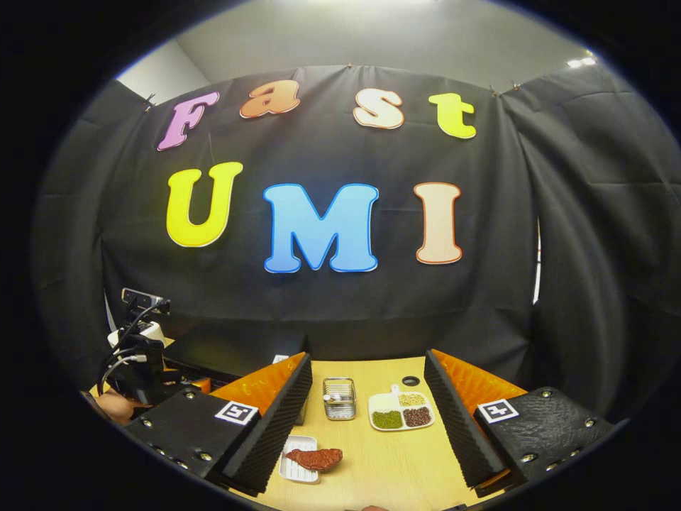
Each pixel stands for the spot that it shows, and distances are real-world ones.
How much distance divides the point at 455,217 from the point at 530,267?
0.345 metres

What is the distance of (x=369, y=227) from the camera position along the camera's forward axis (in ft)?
2.270

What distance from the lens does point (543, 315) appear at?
19.27 inches

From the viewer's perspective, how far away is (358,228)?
69.1 centimetres

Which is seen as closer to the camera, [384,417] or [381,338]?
[384,417]

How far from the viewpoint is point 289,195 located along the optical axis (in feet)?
2.224

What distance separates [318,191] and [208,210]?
1.240 ft

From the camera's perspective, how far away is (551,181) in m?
0.486

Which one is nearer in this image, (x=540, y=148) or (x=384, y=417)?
(x=384, y=417)

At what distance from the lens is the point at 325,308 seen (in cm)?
70.1

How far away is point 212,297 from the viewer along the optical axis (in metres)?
0.684

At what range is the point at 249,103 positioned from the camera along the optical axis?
64.0cm

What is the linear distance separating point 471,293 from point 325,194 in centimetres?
62.7

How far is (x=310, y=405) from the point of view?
47.1 cm

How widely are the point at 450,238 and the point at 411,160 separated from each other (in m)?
0.331

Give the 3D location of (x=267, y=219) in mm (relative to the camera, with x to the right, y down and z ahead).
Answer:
(-230, -127, 682)

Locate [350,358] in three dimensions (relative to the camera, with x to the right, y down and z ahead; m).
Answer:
(0.027, 0.402, 0.708)

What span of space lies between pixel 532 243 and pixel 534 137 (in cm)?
52.8

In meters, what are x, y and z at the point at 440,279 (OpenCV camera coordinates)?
(0.328, 0.092, 0.695)

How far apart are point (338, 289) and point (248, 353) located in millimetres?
350

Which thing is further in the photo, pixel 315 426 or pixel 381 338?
pixel 381 338
